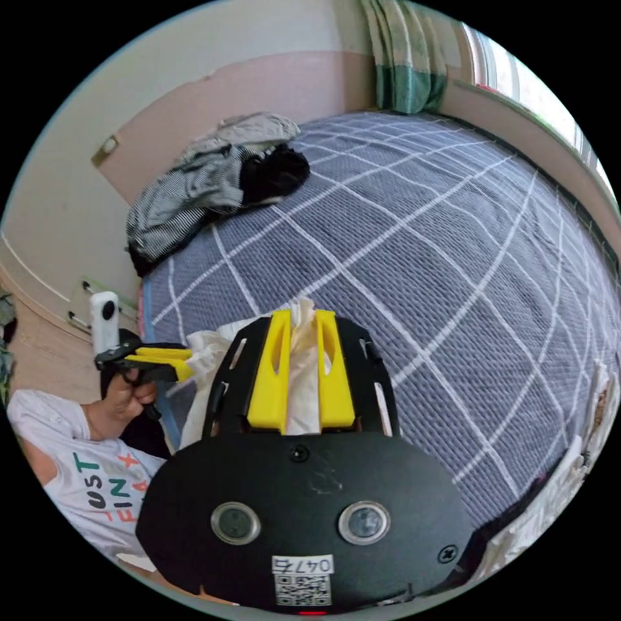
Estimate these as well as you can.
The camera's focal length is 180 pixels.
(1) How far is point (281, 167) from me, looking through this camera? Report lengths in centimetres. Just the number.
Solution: 35.6
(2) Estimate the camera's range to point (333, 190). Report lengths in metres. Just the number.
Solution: 0.356
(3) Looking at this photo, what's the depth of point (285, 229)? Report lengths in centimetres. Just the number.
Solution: 33.8
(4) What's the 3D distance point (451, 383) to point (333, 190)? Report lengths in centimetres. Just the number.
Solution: 43.2
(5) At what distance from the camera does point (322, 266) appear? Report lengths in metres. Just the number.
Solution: 0.287
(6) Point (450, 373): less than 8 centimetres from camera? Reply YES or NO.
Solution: NO
